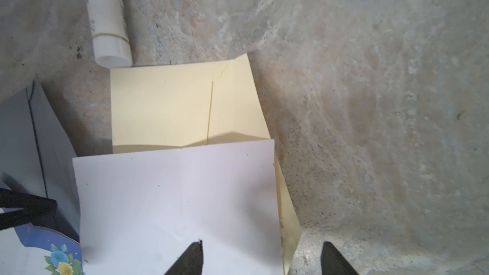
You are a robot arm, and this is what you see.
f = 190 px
If a wipe transition reveals the image starting from the right edge, is the gripper revealed before or after the cream envelope? -> before
Reading the camera's view from left to right, is the gripper reached after the cream envelope? -> yes
